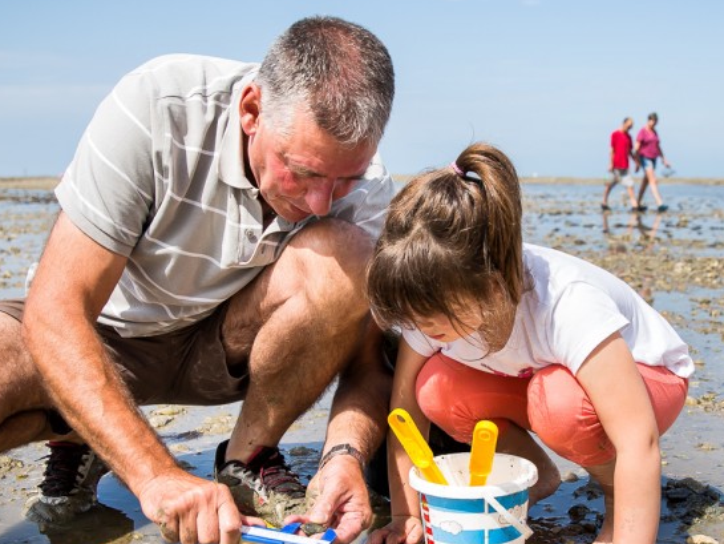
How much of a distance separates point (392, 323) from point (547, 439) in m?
0.63

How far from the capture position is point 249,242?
301 centimetres

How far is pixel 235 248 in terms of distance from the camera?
3010mm

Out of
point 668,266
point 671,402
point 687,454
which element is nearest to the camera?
point 671,402

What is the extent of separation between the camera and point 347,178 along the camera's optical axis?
2.85m

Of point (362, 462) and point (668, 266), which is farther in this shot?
point (668, 266)

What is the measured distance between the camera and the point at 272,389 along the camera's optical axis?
3.14 meters

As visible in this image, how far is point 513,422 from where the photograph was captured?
3.04 meters

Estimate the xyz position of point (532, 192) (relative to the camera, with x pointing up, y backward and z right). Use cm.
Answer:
(382, -4097, 826)

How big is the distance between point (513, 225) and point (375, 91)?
2.16 feet

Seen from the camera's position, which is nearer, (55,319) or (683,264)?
(55,319)

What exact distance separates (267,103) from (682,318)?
4.99 metres

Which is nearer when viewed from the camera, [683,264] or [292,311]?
[292,311]

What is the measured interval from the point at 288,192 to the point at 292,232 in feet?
1.07

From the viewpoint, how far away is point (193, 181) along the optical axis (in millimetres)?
2969

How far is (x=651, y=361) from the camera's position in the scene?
2698mm

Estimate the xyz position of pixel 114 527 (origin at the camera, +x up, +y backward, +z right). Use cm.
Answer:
(-92, -313, -88)

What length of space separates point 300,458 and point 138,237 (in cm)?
139

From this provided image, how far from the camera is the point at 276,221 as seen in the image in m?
3.01

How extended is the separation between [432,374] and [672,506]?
1.04 metres

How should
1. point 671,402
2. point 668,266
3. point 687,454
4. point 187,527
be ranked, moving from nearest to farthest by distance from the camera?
point 187,527, point 671,402, point 687,454, point 668,266

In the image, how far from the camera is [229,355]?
330cm

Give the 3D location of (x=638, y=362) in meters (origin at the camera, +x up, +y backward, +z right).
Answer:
(-0.29, -2.68, 0.90)
